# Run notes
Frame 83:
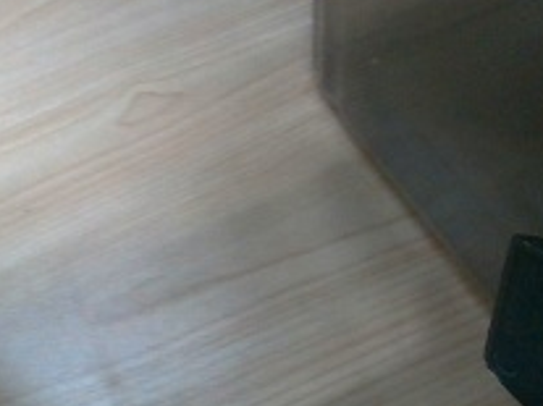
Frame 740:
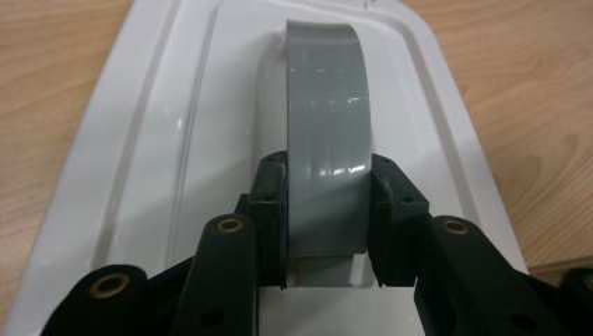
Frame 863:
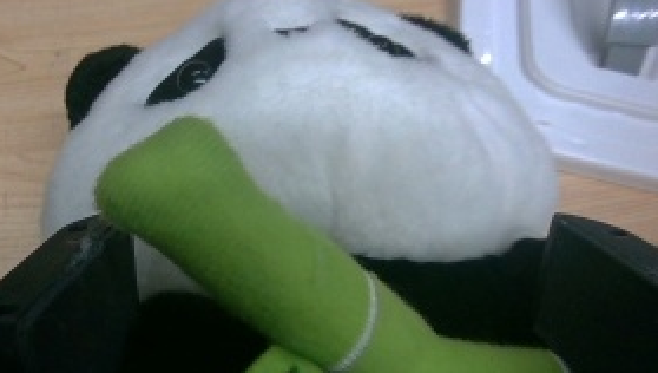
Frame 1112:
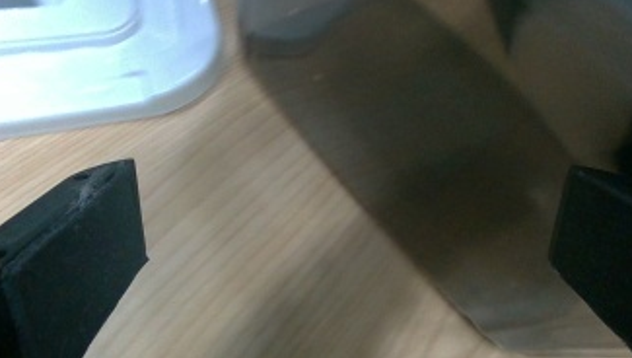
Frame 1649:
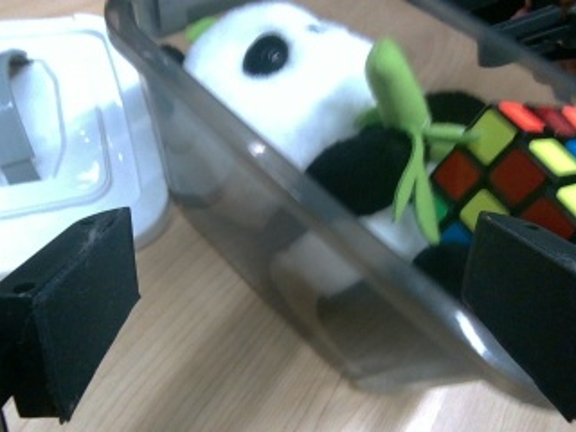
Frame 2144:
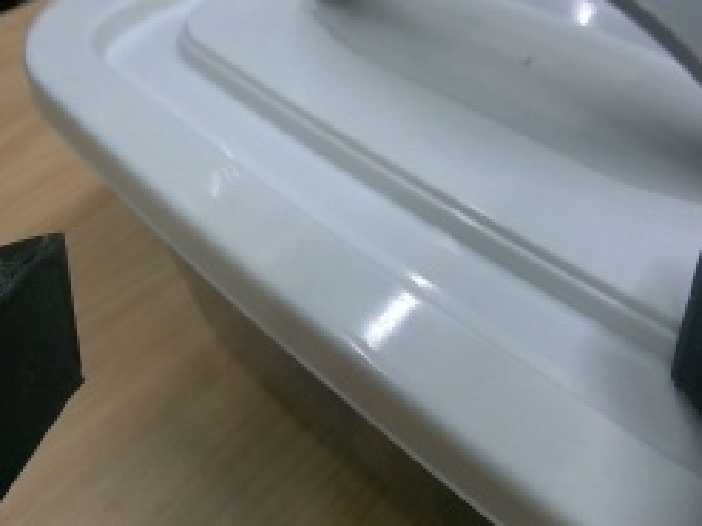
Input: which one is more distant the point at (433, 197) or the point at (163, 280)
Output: the point at (163, 280)
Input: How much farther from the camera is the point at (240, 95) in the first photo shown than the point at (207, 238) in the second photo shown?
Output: 110 mm
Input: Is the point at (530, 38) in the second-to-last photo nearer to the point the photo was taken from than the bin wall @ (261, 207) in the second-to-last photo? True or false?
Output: false
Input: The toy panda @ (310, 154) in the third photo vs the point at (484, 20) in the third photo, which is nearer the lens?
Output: the toy panda @ (310, 154) in the third photo
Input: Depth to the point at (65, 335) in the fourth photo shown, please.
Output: 66 mm
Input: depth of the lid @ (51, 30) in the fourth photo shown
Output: 181 mm
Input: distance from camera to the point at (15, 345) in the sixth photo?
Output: 73 mm
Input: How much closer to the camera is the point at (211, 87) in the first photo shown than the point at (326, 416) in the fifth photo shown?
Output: 33 mm
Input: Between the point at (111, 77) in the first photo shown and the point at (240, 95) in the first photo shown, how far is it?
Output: 42 mm
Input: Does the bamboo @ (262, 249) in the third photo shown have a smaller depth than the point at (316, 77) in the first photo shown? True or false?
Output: true
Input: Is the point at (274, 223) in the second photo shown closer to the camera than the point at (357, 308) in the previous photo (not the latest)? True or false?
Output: true
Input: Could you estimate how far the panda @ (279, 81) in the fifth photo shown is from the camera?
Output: 177 mm
